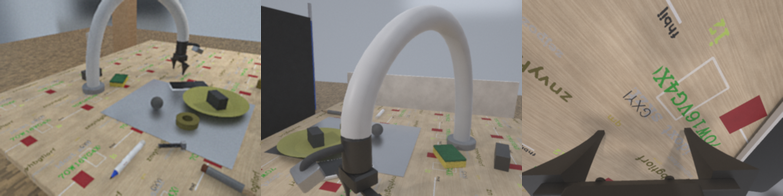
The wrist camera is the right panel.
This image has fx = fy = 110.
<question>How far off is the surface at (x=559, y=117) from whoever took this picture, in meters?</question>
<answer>0.113 meters</answer>
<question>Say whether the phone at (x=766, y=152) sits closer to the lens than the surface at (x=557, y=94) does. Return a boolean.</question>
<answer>False</answer>
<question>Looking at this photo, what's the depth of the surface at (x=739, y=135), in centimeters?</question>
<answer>12.5 centimeters</answer>
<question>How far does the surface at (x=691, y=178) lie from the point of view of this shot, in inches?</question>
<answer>6.3 inches</answer>
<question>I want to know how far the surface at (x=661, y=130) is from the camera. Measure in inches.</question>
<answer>4.8 inches</answer>
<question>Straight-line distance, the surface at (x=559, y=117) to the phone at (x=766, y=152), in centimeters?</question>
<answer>23.0 centimeters</answer>
